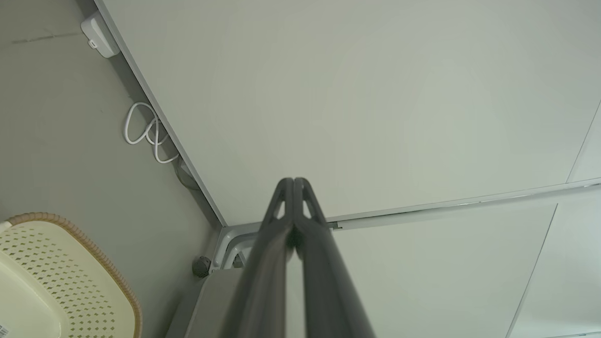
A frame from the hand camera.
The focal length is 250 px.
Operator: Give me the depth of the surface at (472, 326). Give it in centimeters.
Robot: The estimated depth of the surface at (472, 326) from the camera is 123.7 cm.
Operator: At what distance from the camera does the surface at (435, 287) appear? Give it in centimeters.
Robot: The depth of the surface at (435, 287) is 108.4 cm.
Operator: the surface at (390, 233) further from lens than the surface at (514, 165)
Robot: yep
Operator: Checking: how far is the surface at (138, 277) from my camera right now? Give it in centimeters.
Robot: The surface at (138, 277) is at a depth of 62.1 cm.
